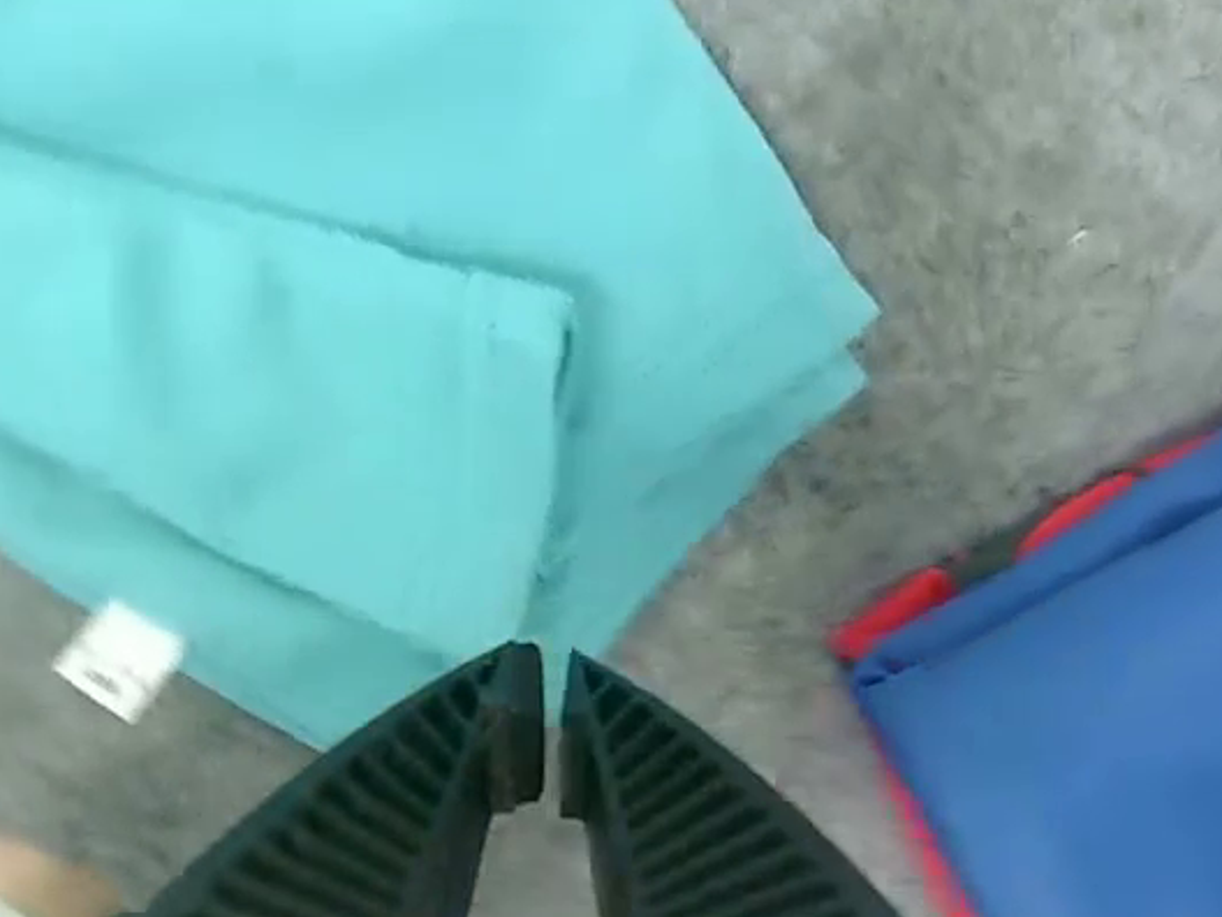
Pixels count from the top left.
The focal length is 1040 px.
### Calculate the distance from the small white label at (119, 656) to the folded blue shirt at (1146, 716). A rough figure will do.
Approx. 8 inches.

